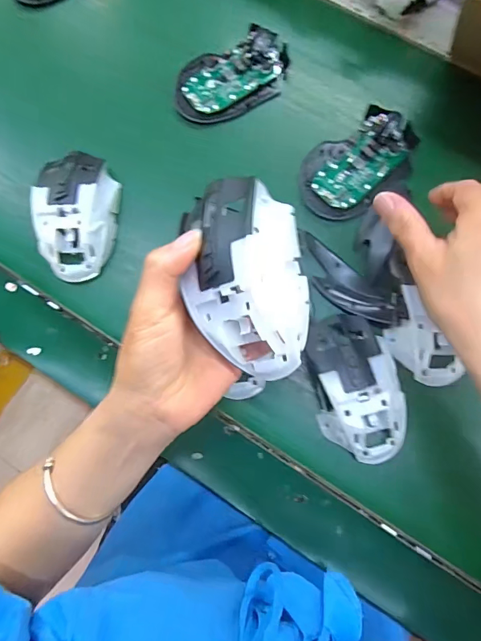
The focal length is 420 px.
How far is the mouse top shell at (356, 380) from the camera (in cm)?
32.8
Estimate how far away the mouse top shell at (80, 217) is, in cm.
36.9
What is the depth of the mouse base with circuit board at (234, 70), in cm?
40.2
